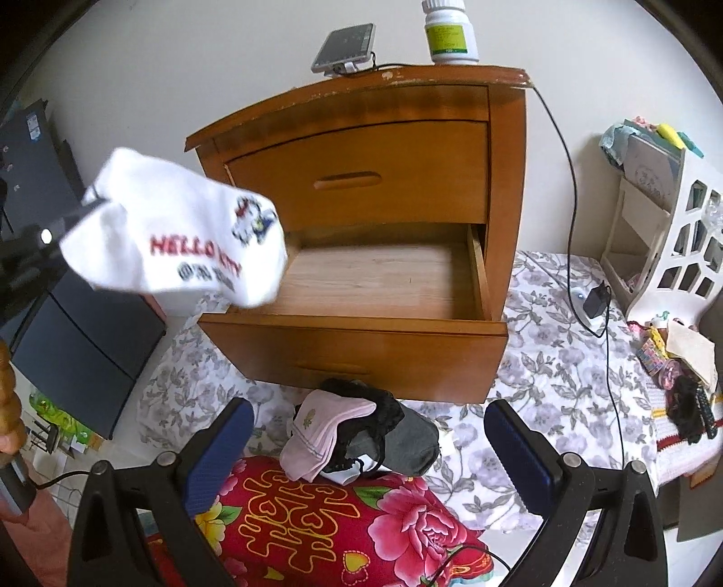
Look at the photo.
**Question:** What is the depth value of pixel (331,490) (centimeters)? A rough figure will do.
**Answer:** 27

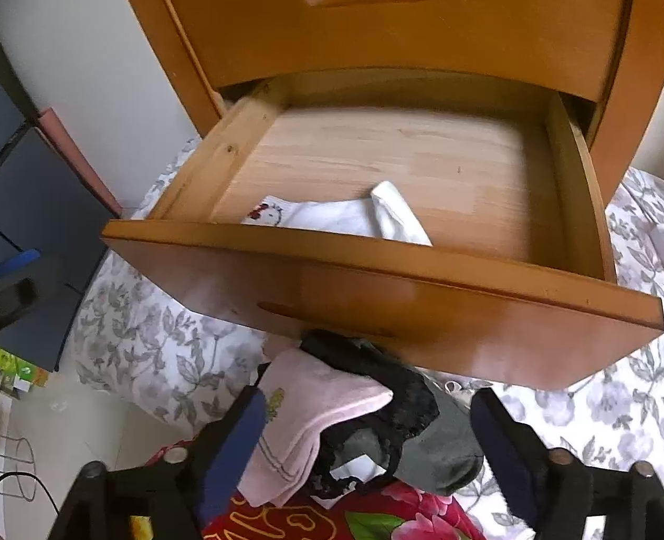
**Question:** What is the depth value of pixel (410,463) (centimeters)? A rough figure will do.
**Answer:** 21

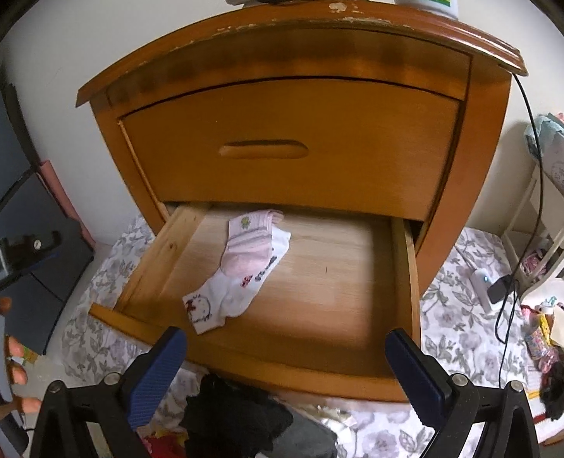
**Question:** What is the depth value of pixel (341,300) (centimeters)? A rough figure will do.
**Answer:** 29

